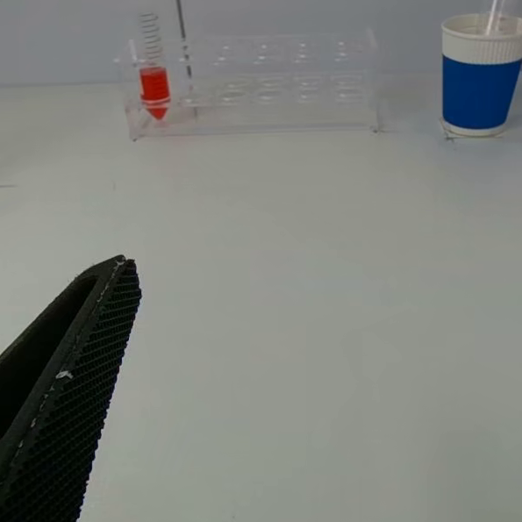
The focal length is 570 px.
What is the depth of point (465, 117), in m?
0.510
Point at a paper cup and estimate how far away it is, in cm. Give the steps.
Pixel: (483, 58)
Edge pixels: (442, 75), (518, 75)
Apparent span = 518 - 442 = 76 px
Real span ≈ 6.3 cm
Distance = focal length * real span / apparent span = 570 * 6.3 / 76 = 47.2 cm
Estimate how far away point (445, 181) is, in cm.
45.7
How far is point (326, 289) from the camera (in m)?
0.351
